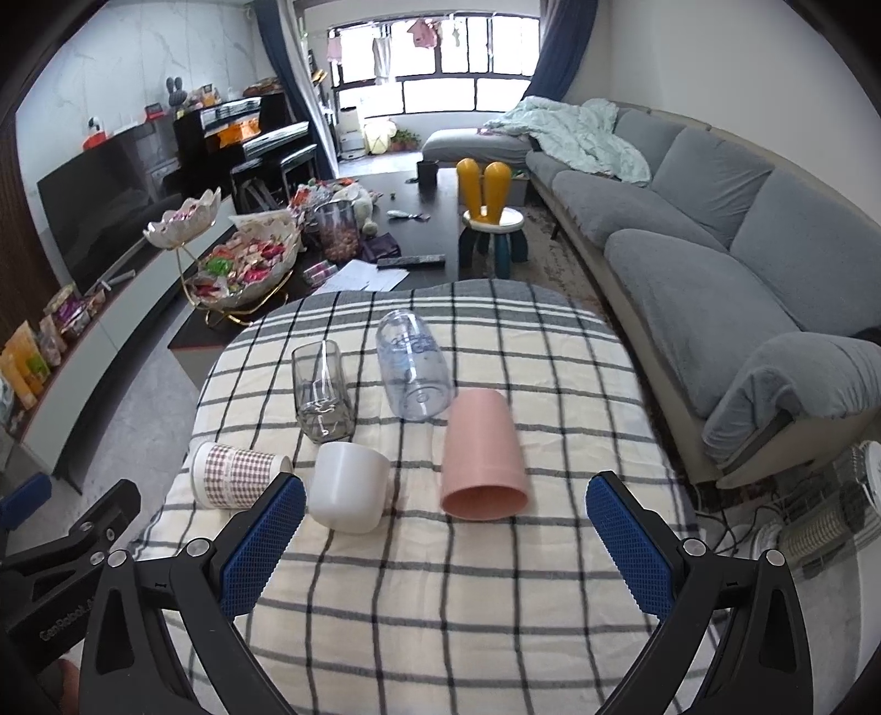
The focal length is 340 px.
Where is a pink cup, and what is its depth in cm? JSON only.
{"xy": [483, 456], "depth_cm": 26.0}
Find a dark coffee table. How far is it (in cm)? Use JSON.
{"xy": [424, 220], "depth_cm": 95.5}
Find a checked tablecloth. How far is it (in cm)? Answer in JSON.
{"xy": [440, 605], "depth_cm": 23.8}
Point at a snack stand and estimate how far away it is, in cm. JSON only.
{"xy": [237, 264], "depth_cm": 63.9}
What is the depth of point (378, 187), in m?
1.237
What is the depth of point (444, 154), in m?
2.052
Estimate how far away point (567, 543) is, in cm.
26.7
